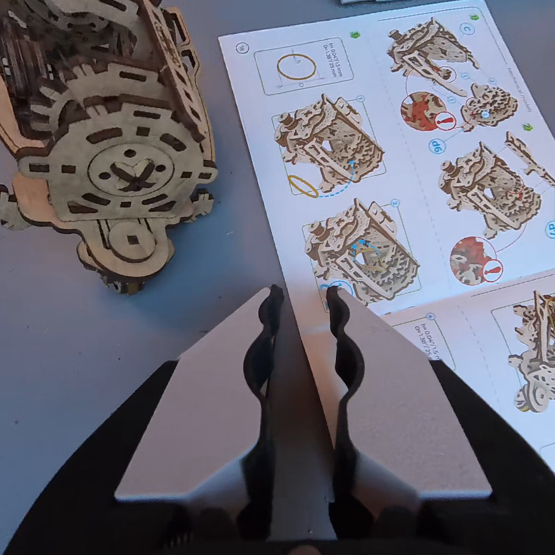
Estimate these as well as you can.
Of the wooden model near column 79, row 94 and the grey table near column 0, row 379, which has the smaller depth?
The wooden model is nearer the lens.
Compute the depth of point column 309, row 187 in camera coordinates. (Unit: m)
0.166 m from the camera.
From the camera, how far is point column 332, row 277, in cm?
Somewhere near 15.4 cm.
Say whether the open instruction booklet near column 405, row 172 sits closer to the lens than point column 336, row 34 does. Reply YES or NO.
YES.
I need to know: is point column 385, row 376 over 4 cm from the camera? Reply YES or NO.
YES.
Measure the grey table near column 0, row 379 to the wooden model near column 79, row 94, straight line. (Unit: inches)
Just about 4.5 in.
